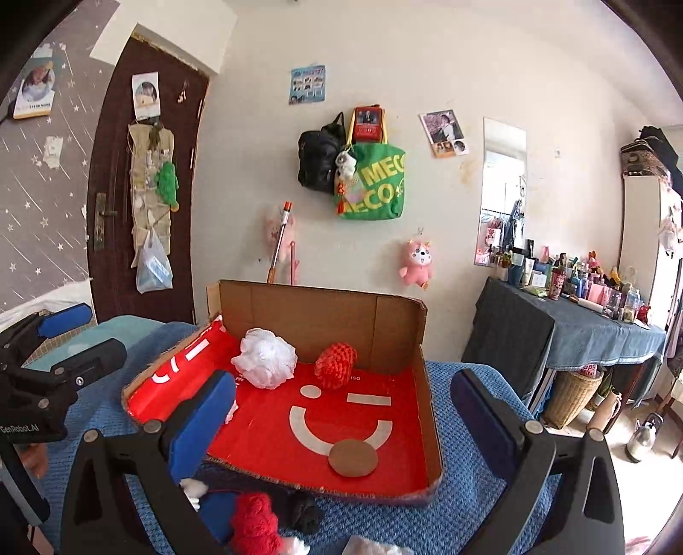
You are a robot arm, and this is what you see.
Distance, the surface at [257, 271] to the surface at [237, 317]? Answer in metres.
Somewhere around 1.098 m.
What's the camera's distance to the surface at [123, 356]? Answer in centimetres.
About 11.0 cm.
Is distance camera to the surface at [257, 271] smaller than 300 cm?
yes
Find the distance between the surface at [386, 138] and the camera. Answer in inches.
Maybe 43.0 in.
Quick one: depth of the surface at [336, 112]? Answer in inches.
Roughly 45.9 in from the viewpoint.
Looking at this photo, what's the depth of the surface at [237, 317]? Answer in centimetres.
Roughly 44.6 cm from the viewpoint.
